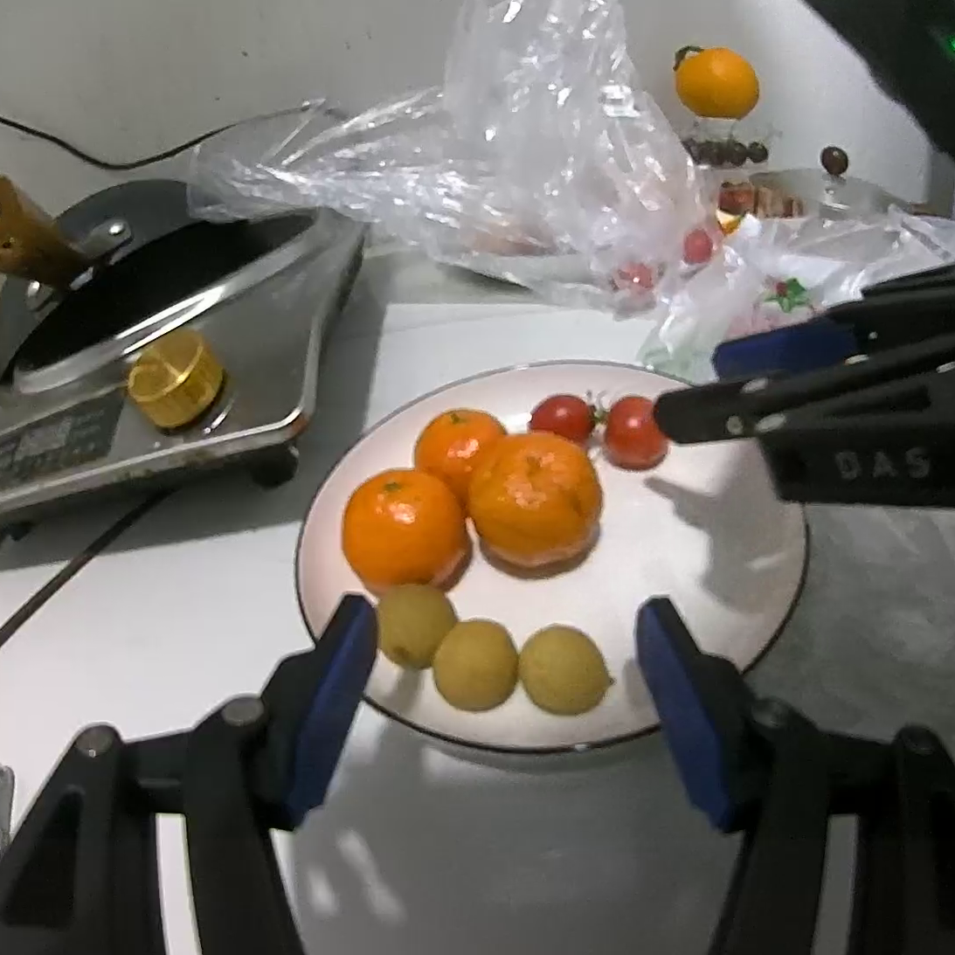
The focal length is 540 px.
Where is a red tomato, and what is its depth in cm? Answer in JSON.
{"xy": [633, 443], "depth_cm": 20.7}
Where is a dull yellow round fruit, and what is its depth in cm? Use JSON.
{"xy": [473, 664], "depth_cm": 13.9}
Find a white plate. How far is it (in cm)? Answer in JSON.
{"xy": [696, 529], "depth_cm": 18.9}
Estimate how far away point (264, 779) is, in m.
0.063
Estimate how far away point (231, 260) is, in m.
0.287
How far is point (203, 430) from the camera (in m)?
0.189
